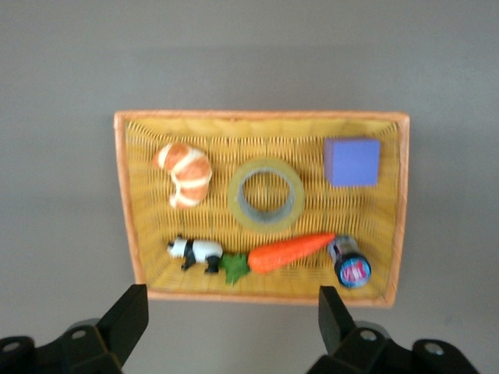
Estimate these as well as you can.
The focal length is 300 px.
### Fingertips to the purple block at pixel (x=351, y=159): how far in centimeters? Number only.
29.6

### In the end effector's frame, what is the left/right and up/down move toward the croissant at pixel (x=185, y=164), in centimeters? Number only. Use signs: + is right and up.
(-8.4, 7.6)

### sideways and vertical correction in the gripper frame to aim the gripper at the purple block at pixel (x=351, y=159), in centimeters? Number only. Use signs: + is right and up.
(14.2, 8.2)

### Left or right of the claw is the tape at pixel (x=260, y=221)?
right

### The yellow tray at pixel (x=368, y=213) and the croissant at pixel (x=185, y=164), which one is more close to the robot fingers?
croissant

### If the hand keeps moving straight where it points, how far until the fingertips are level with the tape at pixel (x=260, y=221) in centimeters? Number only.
28.5

